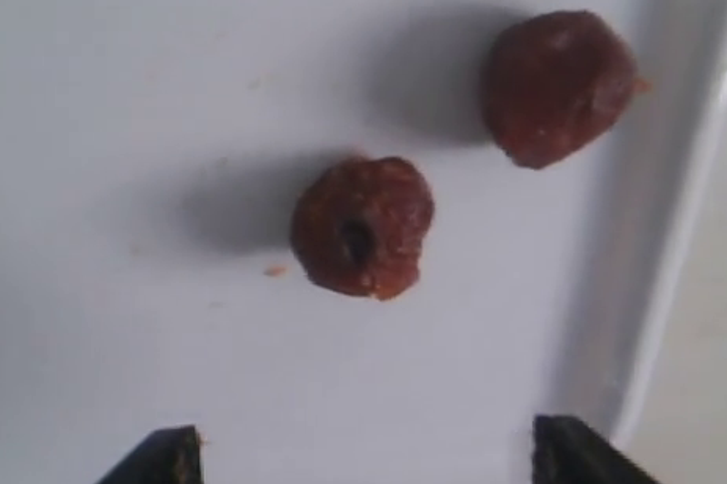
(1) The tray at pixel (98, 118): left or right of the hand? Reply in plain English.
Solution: With respect to the fingers, the tray is located on the left.
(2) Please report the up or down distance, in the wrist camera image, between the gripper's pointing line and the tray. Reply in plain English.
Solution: In the tool frame, the up-or-down offset from the tool line to the tray is 4.9 cm up.
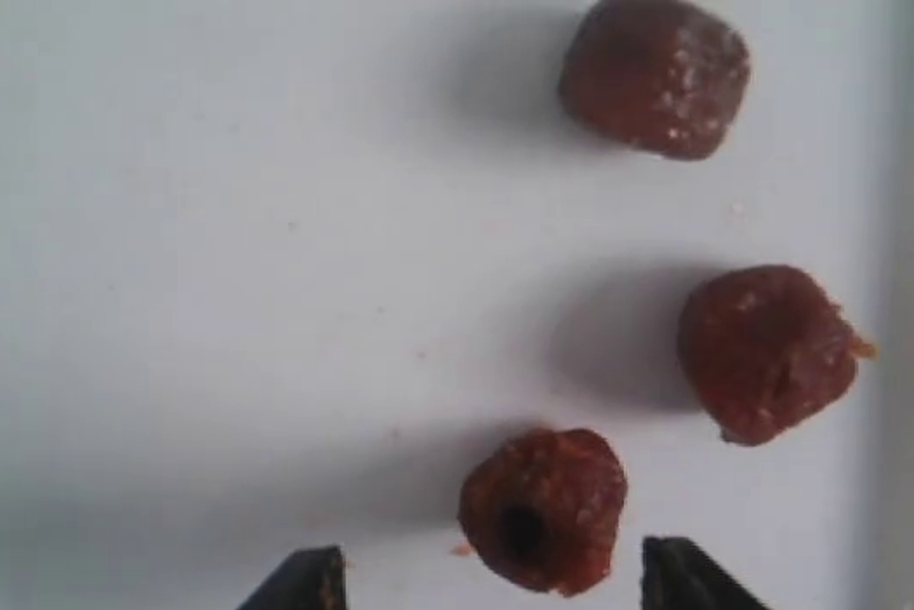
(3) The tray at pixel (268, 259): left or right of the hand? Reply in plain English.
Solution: With respect to the fingers, the tray is located on the left.
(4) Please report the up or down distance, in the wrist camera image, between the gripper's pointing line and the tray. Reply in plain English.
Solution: In the tool frame, the up-or-down offset from the tool line to the tray is 4.1 cm up.
